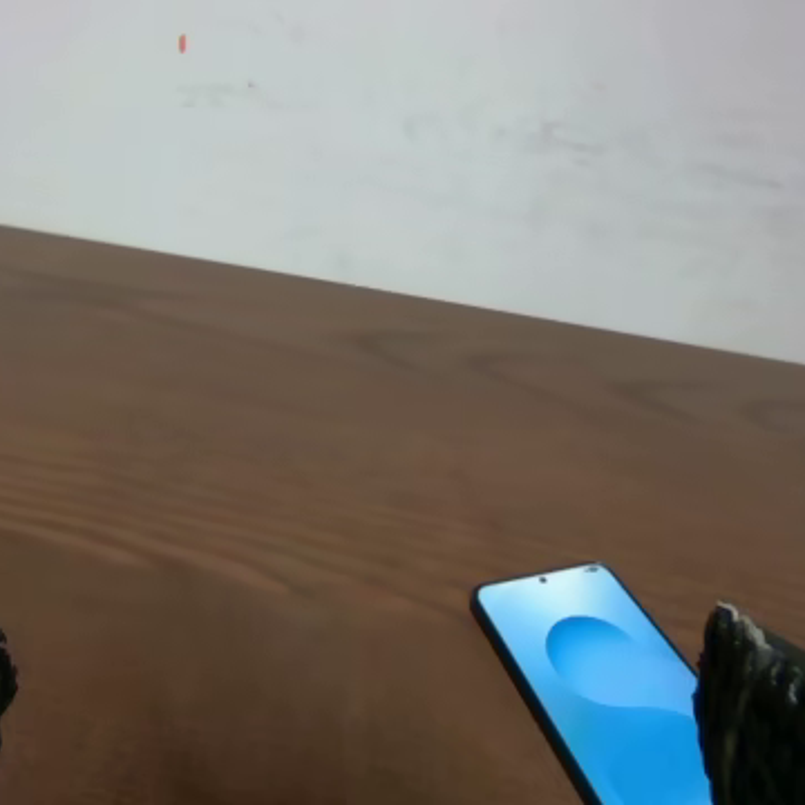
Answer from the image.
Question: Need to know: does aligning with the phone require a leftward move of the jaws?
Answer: no

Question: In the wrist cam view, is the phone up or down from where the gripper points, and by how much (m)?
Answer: down 0.160m

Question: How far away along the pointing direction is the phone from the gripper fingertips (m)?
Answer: 0.148m

